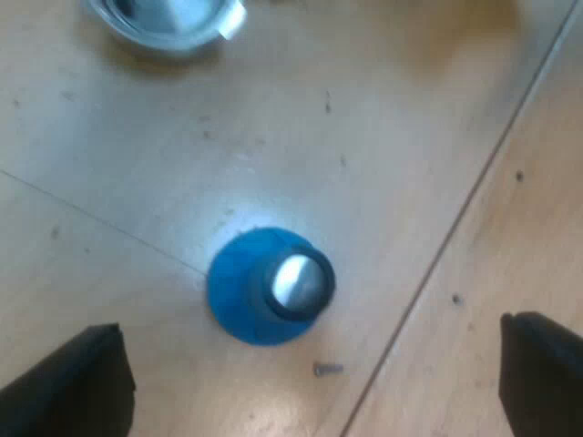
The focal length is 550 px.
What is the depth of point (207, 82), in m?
0.244
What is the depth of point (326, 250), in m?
0.245
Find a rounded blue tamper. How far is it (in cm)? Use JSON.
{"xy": [271, 284], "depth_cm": 16.6}
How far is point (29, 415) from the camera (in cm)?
8.2
